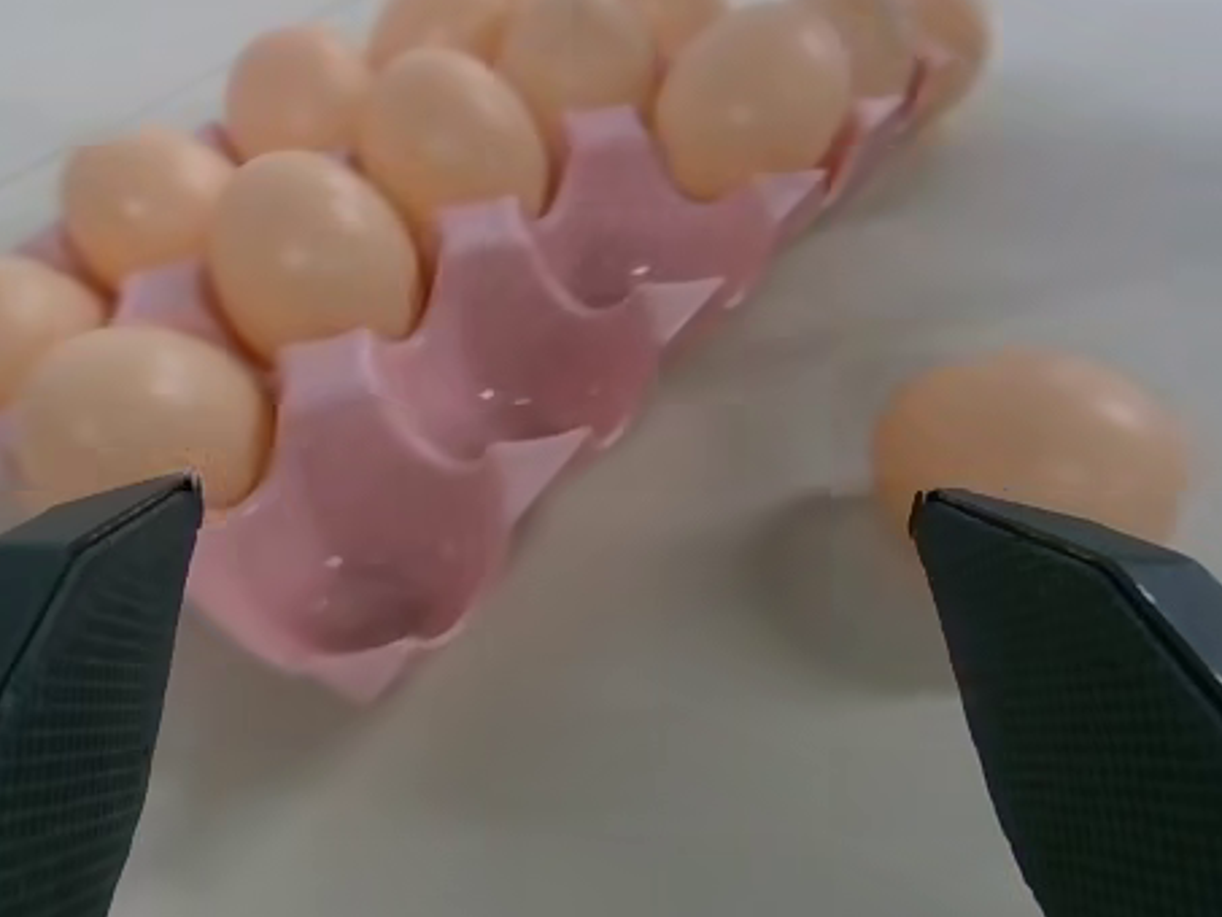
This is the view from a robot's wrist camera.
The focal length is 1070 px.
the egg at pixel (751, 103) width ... 4.0 cm
